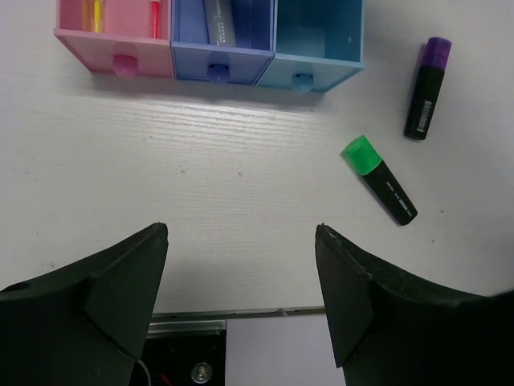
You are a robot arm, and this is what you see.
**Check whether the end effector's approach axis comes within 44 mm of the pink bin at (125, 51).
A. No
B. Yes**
A. No

